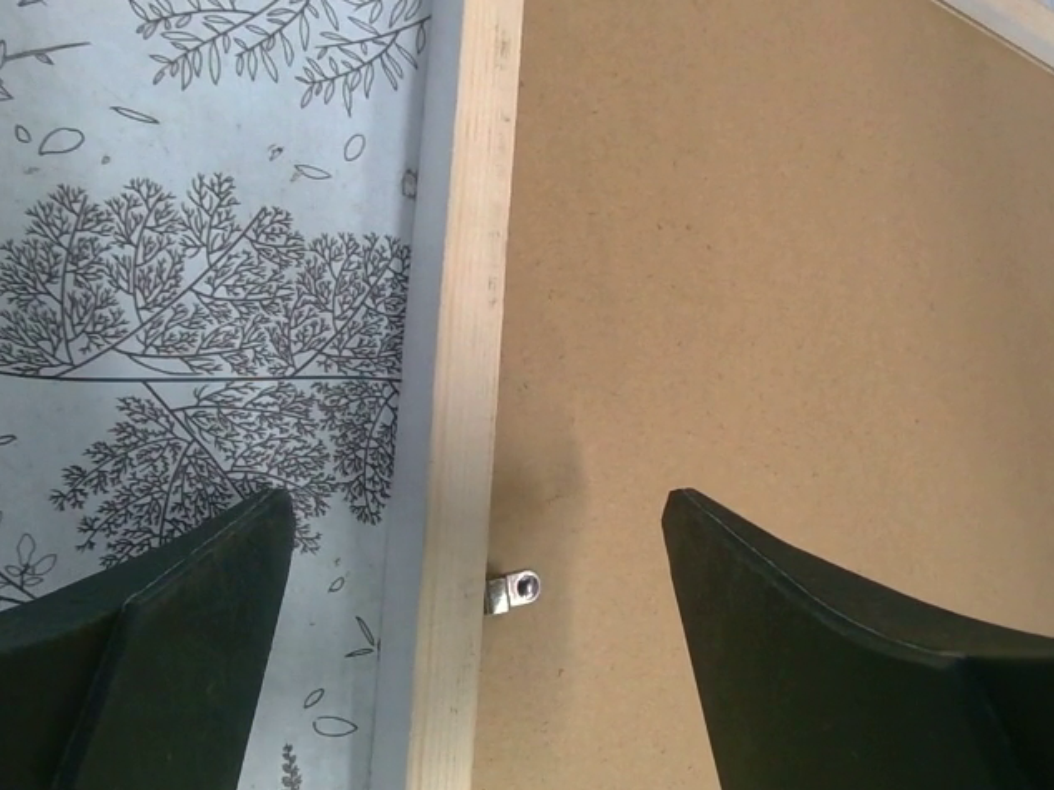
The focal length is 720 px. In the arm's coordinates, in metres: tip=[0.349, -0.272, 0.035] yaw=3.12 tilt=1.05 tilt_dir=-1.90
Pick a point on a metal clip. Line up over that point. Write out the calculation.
Metal clip: pixel (516, 589)
Going straight down, the gripper lands at: (452, 495)
Error right in the picture ~ 0.019 m
Error up in the picture ~ -0.023 m
Picture right, in the arm's axes = (cos(yaw), sin(yaw)) = (cos(3.12), sin(3.12)) = (-1.000, 0.022)
Picture up, in the arm's axes = (-sin(yaw), cos(yaw)) = (-0.022, -1.000)
Move = error right * picture right + error up * picture up = 0.019 * (-1.000, 0.022) + (-0.023) * (-0.022, -1.000) = (-0.018, 0.023) m
New position = tip + move = (0.349, -0.272) + (-0.018, 0.023) = (0.331, -0.249) m
Length of the move = sqrt((-0.018)**2 + 0.023**2) = 0.029 m
Lined up before the move (within 0.02 m)? 0.029 >= 0.02, so no
